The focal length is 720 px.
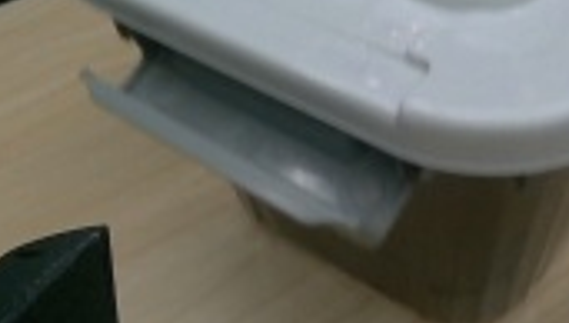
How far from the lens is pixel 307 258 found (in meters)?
0.281

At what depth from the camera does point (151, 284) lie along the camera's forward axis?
0.285 m

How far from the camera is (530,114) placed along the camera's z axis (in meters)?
0.137

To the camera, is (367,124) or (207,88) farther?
(207,88)

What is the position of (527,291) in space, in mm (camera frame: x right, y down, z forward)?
(87, 46, 247)

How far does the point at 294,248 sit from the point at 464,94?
15.4 centimetres

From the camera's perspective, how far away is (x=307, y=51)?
157 mm

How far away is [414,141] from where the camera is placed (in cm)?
14.4

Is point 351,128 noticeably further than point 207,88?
No

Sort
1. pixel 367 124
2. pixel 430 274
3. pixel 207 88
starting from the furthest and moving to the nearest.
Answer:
pixel 430 274
pixel 207 88
pixel 367 124

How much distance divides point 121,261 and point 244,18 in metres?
0.156

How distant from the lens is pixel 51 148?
1.124 ft

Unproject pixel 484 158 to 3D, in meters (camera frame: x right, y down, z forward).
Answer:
(0.040, -0.001, 0.141)

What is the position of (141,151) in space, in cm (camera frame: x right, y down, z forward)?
(-6.2, -0.4, 33.3)

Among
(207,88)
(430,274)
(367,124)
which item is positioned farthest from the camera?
(430,274)

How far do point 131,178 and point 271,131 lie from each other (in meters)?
0.156

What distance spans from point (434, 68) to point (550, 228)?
0.318ft

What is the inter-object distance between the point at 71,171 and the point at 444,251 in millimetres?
185

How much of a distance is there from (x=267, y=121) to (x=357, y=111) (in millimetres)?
38

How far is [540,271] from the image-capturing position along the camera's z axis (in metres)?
0.248

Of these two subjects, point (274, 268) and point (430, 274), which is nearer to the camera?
point (430, 274)

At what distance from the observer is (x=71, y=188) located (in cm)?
32.5

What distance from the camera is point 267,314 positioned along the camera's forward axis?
0.877 feet
